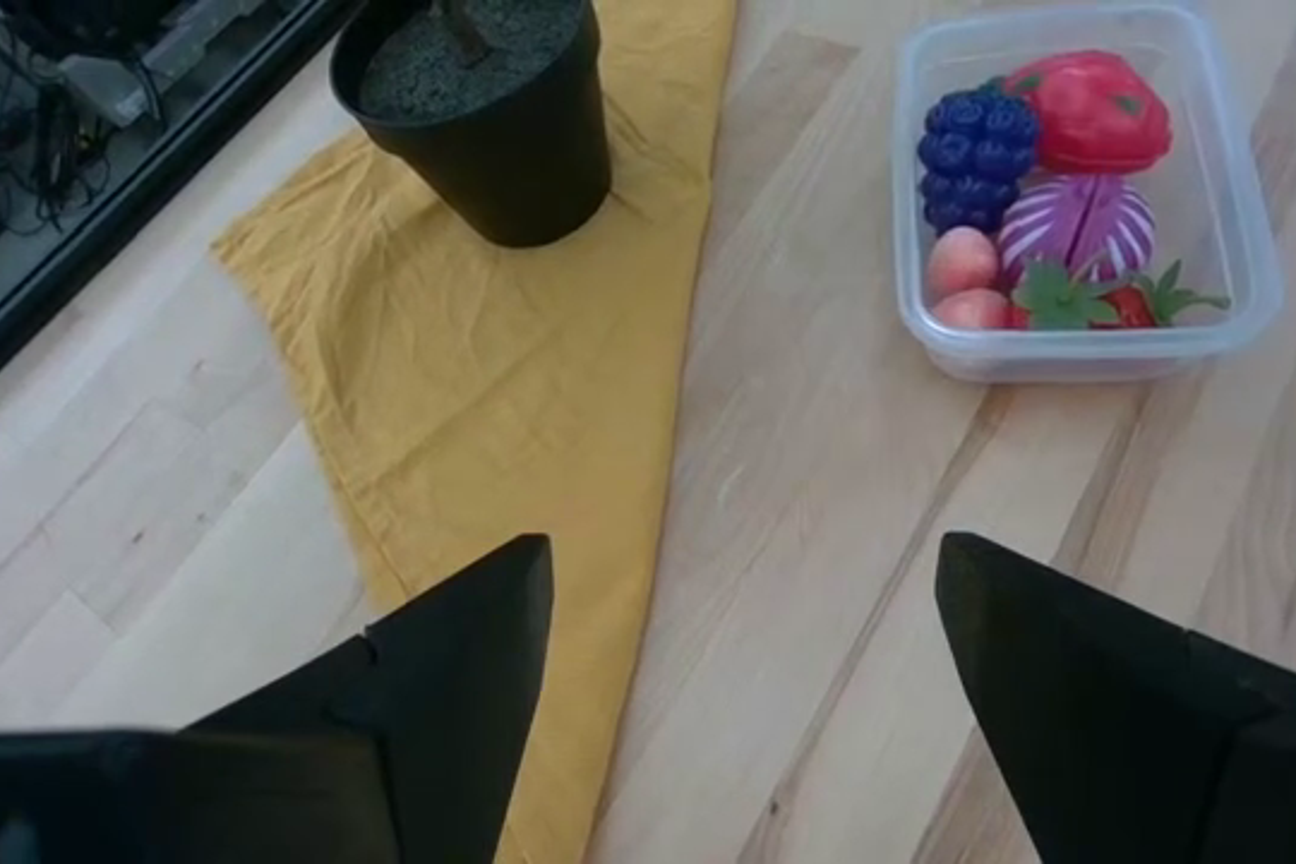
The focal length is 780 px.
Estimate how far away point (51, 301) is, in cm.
45.6
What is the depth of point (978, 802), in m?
0.25
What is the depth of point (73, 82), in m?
1.81
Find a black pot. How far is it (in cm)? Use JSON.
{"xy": [512, 159], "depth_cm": 33.3}
